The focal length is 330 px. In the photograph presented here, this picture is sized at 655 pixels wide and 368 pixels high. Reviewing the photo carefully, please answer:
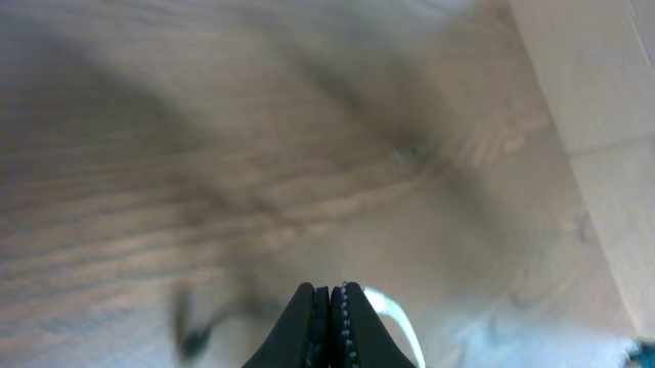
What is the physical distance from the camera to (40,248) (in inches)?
7.09

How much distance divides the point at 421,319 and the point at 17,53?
1.244 ft

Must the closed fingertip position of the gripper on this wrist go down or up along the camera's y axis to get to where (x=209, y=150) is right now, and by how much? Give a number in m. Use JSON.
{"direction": "up", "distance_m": 0.059}

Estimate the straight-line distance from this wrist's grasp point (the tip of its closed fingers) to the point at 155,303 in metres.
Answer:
0.160

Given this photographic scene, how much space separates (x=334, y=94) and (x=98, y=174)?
217 millimetres

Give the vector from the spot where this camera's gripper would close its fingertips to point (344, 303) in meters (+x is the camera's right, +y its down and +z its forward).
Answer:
(0.004, -0.005, -0.014)

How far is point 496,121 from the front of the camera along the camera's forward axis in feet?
1.793

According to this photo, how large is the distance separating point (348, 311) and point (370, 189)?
26.7 cm

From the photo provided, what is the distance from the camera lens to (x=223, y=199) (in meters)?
0.247

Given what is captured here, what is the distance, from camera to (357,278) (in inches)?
11.93

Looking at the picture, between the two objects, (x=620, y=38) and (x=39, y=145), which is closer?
(x=39, y=145)

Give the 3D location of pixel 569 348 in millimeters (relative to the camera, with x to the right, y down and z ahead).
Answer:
(373, 255, 512)

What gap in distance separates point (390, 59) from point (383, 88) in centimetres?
4.8

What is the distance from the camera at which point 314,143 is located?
310 millimetres

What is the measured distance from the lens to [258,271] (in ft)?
0.819

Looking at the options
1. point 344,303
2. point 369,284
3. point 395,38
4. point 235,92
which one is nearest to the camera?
point 344,303

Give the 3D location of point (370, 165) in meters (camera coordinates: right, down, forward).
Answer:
(0.043, -0.020, 0.347)

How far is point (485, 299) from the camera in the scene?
41.1cm

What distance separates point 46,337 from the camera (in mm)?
173

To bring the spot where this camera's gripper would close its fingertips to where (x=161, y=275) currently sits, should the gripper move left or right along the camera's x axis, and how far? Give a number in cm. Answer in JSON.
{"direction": "left", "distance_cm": 10.7}

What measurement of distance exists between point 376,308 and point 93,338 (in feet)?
0.706

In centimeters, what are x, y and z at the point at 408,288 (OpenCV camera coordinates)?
(8.0, 10.6, 33.8)

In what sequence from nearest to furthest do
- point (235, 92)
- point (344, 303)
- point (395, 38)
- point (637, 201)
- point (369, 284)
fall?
1. point (344, 303)
2. point (235, 92)
3. point (369, 284)
4. point (395, 38)
5. point (637, 201)

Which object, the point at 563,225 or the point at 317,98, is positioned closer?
the point at 317,98

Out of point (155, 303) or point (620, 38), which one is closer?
point (155, 303)

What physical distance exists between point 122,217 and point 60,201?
0.105ft

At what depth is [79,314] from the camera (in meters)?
0.183
